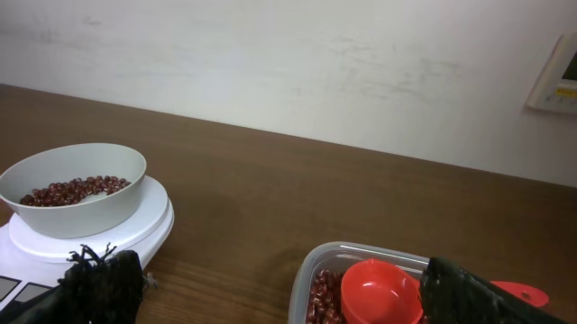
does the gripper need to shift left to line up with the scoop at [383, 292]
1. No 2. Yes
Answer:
1.
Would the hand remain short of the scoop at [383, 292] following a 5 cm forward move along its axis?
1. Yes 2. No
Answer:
1.
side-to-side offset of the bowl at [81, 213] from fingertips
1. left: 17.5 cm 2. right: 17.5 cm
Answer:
1.
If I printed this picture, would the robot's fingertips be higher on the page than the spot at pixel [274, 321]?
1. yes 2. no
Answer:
1.
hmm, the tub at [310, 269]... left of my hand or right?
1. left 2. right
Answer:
2.
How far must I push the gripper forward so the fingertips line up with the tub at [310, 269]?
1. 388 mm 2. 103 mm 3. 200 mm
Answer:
2.
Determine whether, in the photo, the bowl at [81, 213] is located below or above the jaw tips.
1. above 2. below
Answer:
1.
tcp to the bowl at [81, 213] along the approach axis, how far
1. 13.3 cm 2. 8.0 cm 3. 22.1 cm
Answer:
1.
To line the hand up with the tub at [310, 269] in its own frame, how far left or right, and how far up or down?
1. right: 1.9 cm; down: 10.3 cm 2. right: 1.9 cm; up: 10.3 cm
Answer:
1.
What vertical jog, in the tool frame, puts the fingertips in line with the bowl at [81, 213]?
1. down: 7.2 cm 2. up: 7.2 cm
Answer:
1.
